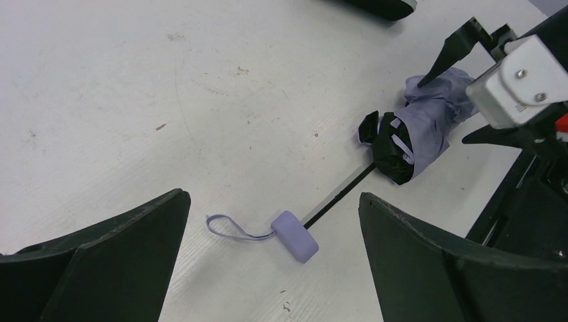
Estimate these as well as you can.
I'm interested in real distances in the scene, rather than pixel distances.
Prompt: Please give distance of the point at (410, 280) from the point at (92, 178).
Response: 314 mm

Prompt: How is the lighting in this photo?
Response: Bright and fairly even

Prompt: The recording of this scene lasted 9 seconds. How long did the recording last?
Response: 9 seconds

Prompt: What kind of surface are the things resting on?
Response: They are on a plain, pale surface with a few small dark marks.

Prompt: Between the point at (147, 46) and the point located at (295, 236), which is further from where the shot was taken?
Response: The point at (147, 46)

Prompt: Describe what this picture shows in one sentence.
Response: A thin black rod with a small purple block at one end and a bunched purple and black piece at the other lies in view, with dark gripper fingers at the bottom edge and a white and black robotic part on the right.

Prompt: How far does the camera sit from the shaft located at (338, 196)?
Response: 346 mm

